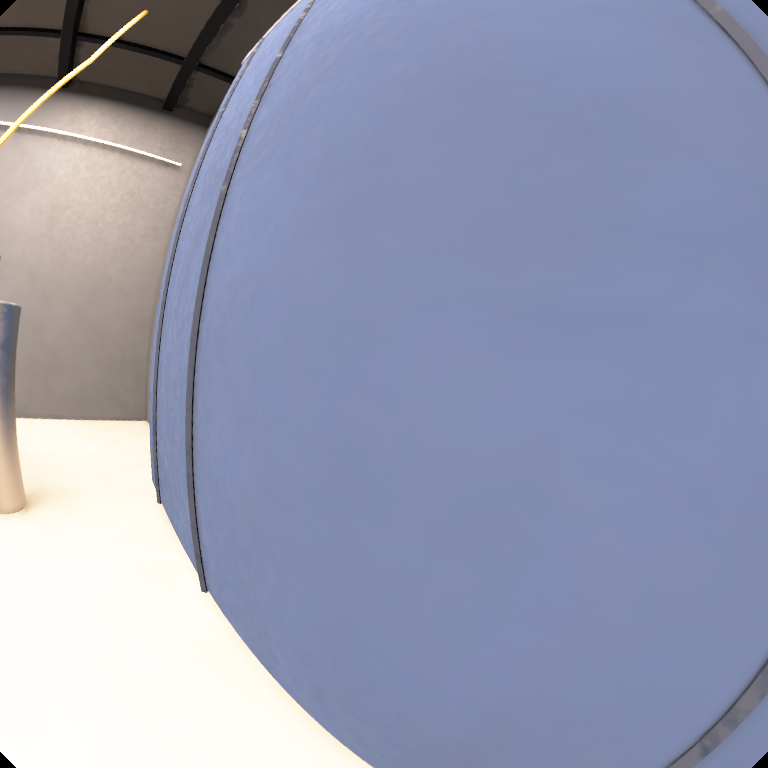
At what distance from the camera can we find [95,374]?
236.5 cm

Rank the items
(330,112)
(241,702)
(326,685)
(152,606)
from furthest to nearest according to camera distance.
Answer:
1. (152,606)
2. (241,702)
3. (330,112)
4. (326,685)

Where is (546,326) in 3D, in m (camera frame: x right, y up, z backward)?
(0.097, 0.034, -0.172)

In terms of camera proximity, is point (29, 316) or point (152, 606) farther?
point (29, 316)

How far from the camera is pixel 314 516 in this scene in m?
0.31

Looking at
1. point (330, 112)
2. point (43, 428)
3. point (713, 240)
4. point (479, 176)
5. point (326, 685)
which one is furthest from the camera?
point (43, 428)

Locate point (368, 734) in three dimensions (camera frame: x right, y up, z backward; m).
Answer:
(-0.021, -0.480, -0.248)

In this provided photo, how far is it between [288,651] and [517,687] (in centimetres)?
38.2

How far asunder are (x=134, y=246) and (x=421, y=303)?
3821 millimetres

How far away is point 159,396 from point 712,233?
1379mm

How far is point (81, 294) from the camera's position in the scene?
7.022 feet

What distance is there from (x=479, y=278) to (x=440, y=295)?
0.106 ft

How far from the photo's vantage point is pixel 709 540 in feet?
0.31

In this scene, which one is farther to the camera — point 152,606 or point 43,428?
point 43,428

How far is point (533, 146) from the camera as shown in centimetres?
16.9

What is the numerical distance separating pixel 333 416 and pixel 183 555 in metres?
1.10

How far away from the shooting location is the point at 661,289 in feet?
0.41

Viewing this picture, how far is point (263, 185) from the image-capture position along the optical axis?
0.46 meters

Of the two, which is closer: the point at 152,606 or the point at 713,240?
the point at 713,240

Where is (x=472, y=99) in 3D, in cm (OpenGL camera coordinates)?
(7.9, 25.5, -20.0)

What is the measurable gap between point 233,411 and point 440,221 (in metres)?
0.40

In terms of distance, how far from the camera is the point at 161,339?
40.80 inches

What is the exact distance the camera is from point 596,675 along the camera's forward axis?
4.61 inches
